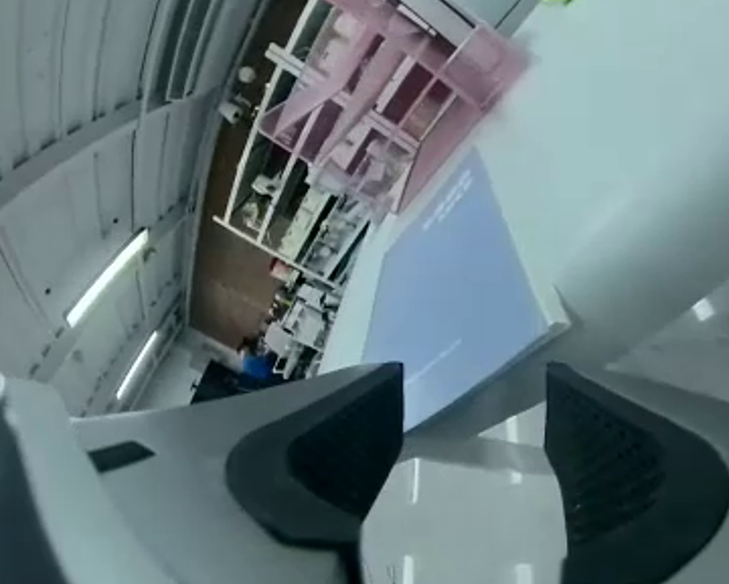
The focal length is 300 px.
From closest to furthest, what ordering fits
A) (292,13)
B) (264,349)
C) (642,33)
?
(642,33)
(292,13)
(264,349)

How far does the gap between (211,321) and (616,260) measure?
7.24m

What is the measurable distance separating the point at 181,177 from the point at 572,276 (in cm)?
475.7

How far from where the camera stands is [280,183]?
9.376 ft

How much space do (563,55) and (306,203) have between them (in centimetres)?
295.3

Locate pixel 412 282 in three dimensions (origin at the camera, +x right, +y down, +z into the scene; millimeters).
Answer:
(41, -7, 271)

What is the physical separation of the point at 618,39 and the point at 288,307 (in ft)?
15.66

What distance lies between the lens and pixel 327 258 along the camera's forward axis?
3.48m

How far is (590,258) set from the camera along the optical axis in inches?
4.14

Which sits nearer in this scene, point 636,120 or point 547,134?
point 636,120

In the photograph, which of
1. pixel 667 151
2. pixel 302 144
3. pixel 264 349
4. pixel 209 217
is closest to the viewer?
pixel 667 151

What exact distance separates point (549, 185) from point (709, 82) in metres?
0.10

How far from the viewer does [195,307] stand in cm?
630.9

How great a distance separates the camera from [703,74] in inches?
2.20

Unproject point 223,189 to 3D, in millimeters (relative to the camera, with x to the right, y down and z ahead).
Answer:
(-1894, -1234, 3930)

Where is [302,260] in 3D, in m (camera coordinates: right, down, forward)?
(-0.700, -0.339, 3.583)

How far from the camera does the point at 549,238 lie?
131 millimetres

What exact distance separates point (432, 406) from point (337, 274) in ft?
11.76

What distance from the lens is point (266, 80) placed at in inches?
108.45

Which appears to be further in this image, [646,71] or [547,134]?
[547,134]

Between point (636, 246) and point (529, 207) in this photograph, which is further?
point (529, 207)

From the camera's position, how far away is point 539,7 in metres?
0.34

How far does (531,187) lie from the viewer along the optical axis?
6.48 inches
